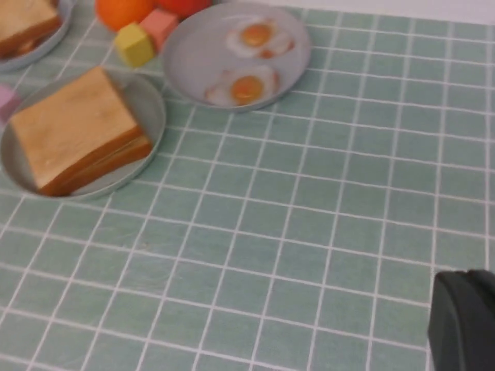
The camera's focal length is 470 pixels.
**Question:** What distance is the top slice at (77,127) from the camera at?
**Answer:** It's 0.493m away.

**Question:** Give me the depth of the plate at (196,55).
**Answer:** Somewhere near 0.607m.

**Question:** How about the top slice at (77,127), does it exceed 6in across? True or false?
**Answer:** false

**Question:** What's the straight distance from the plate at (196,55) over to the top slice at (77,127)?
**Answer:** It comes to 0.190m.

